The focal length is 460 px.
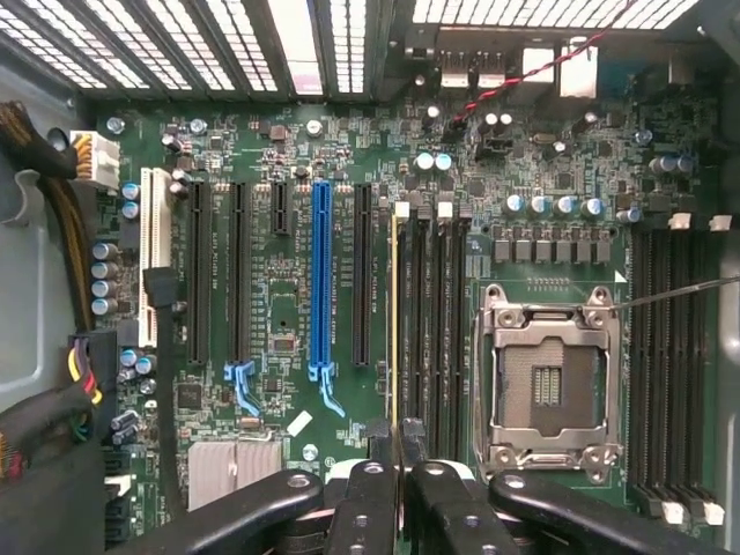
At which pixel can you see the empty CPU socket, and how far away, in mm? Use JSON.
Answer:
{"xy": [545, 387], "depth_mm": 232}

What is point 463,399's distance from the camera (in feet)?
0.76

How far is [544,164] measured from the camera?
233 millimetres

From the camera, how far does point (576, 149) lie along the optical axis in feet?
0.77

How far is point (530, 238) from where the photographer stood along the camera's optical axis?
233 millimetres

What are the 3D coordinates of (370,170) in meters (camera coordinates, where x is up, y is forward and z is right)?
(0.057, 0.231, 0.001)

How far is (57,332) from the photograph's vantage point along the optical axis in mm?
211

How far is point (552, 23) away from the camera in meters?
0.19

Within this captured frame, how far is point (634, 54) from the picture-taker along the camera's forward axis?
21.5cm

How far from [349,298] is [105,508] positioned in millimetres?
159

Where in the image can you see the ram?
(396,324)

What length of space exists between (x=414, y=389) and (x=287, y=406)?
0.07 meters

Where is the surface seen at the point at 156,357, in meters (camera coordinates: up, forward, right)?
(-0.038, 0.230, -0.107)

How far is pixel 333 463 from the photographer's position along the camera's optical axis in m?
0.23

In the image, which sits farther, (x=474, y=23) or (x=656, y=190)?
(x=656, y=190)

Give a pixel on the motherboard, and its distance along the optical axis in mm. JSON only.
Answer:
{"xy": [278, 311], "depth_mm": 231}

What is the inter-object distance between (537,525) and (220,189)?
0.657 feet

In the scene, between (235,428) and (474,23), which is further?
(235,428)

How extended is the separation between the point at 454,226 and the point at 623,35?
0.365 ft

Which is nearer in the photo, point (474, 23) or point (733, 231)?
point (474, 23)
